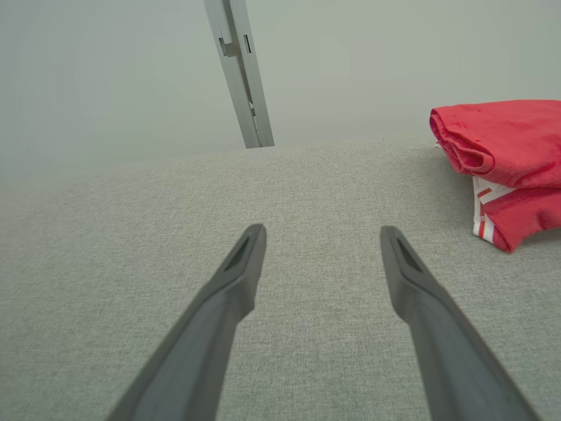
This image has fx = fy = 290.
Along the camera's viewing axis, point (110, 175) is 0.464 meters out.
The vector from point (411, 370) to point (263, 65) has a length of 0.664 meters.
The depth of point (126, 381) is 0.188 meters.
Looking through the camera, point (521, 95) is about 0.628 meters away.
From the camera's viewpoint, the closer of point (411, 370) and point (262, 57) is point (411, 370).
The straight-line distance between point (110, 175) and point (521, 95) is 0.880 meters.
